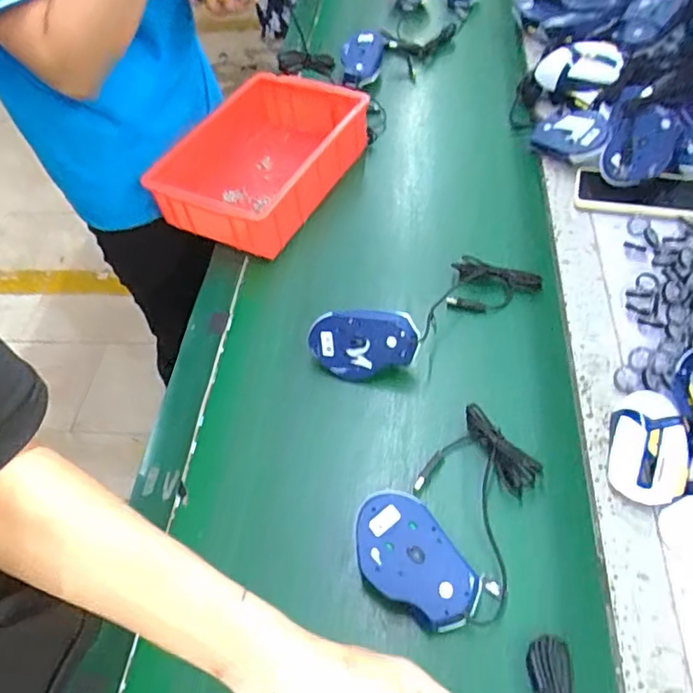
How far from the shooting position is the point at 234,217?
693 millimetres

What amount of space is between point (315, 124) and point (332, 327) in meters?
0.447

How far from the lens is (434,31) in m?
1.117

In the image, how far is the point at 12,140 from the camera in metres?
2.356

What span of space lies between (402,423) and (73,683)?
37.1 centimetres

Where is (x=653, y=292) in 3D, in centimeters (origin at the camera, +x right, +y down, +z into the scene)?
(34.6, -6.0, 63.1)

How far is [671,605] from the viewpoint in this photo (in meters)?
0.462

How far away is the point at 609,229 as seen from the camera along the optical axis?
0.711 m

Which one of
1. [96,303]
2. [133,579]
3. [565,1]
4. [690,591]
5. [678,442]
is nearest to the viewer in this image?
[133,579]

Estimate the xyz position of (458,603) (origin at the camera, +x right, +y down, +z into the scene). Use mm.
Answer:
(91, 209, 454)

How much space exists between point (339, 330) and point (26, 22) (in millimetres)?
445

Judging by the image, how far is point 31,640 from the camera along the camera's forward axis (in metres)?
0.354

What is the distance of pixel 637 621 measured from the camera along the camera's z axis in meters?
0.459

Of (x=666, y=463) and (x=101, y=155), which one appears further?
(x=101, y=155)

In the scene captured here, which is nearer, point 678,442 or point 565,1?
point 678,442

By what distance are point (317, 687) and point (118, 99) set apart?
2.162 feet

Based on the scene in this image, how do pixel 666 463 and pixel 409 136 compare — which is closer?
pixel 666 463

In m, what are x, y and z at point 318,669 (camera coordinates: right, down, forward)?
(-0.015, 0.175, 0.303)

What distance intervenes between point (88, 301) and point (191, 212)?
46.73 inches

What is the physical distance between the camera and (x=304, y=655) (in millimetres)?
306

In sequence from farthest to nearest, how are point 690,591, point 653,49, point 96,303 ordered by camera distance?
point 96,303, point 653,49, point 690,591

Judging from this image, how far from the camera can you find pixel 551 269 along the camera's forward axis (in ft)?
2.252

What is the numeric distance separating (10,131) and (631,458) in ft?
8.886
